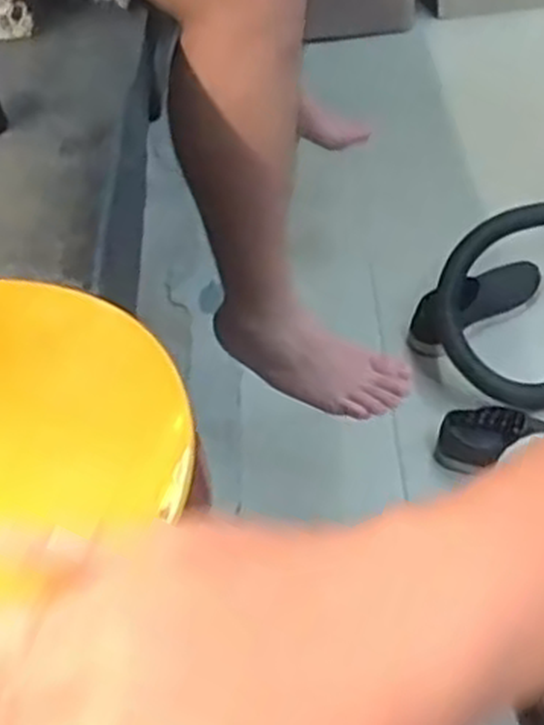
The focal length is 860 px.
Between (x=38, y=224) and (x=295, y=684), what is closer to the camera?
(x=295, y=684)

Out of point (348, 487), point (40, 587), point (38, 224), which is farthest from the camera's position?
point (348, 487)

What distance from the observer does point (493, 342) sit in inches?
60.59

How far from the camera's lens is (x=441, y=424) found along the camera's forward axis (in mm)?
1290

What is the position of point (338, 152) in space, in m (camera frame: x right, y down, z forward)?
(0.116, -0.368, 1.485)

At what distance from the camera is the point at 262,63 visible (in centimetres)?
80.8

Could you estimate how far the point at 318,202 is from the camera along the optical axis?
149.4 centimetres

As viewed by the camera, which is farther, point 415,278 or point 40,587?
point 415,278

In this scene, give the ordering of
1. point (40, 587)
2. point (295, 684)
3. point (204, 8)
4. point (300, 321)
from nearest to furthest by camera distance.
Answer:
point (295, 684) < point (40, 587) < point (204, 8) < point (300, 321)

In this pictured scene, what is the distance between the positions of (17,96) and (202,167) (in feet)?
0.80

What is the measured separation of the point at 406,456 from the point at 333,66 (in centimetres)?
83.6

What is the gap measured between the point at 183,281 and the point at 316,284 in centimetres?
24.0

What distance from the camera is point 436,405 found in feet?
4.42

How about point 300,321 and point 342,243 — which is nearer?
point 300,321

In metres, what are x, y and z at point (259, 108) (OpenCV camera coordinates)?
(-0.013, -0.251, 0.838)

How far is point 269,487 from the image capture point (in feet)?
4.42

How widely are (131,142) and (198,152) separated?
0.24 meters

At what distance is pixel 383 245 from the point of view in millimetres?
1535

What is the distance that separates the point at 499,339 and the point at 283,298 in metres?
0.67

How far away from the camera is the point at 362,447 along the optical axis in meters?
1.35

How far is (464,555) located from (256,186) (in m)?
0.68

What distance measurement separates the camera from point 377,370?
107.0cm

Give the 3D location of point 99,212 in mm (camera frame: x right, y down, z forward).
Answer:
(-112, -99, 567)
